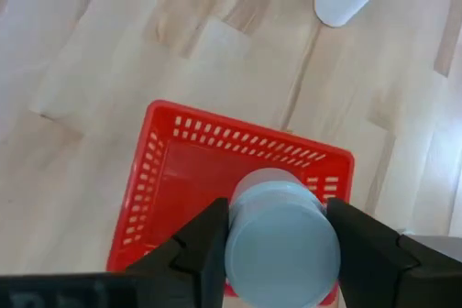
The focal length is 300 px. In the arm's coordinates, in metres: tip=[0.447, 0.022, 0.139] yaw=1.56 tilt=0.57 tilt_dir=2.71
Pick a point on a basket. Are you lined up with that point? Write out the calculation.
Basket: at (201, 148)
Where the gripper would land: (285, 215)
Offset right in the image ≈ -0.022 m
Offset up in the image ≈ 0.053 m
Image right, in the arm's axes = (cos(yaw), sin(yaw)) = (cos(1.56), sin(1.56)) = (0.011, 1.000)
Image up, in the arm's axes = (-sin(yaw), cos(yaw)) = (-1.000, 0.011)
Move = offset right * image right + offset up * image up = -0.022 * (0.011, 1.000) + 0.053 * (-1.000, 0.011) = (-0.053, -0.021) m
Target = tip + move = (0.447, 0.022) + (-0.053, -0.021) = (0.394, 0.001) m
Length of the move = sqrt((-0.053)^2 + (-0.021)^2) = 0.057 m
Lined up (within 0.02 m)? 0.057 >= 0.02, so no
